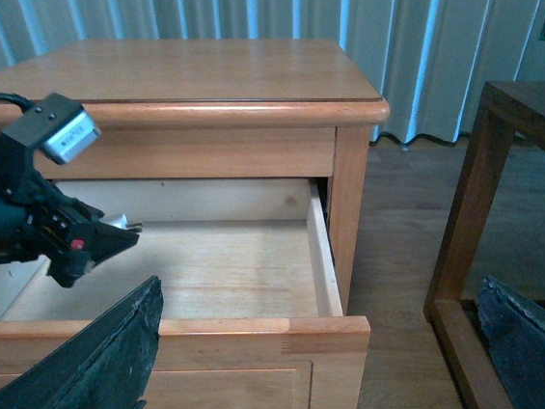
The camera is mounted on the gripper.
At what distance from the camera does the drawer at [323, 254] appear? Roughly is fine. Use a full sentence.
The range from the camera to the drawer at [323, 254] is 381 mm.
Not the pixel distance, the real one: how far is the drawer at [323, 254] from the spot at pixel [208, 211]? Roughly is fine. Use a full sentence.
The straight-line distance between the drawer at [323, 254] and the spot at pixel [208, 211] is 204 mm.
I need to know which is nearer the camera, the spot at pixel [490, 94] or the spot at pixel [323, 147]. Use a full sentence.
For the spot at pixel [490, 94] versus the spot at pixel [323, 147], closer to the camera is the spot at pixel [323, 147].
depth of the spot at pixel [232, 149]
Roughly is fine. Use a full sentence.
From the viewpoint of this photo, the spot at pixel [232, 149] is 420 mm away.
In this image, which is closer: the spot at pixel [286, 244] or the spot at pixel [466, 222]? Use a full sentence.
Comparing the spot at pixel [286, 244] and the spot at pixel [466, 222], the smaller distance from the camera belongs to the spot at pixel [286, 244].
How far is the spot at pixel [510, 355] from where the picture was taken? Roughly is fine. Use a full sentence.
Measured from the camera, the spot at pixel [510, 355] is 86 mm away.
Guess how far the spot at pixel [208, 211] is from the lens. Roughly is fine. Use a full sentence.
The camera sees the spot at pixel [208, 211] at a depth of 527 mm.
